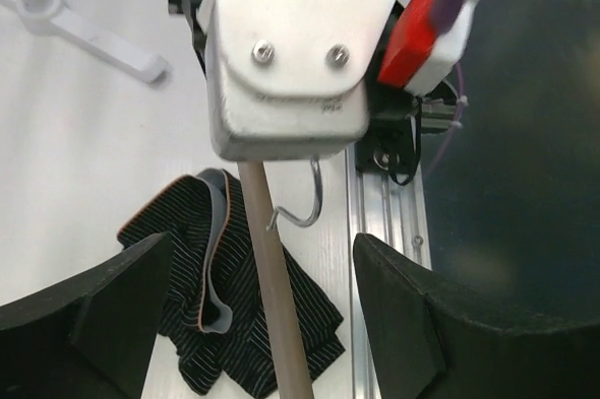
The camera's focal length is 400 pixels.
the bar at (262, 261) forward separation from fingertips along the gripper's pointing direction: 2.0 centimeters.
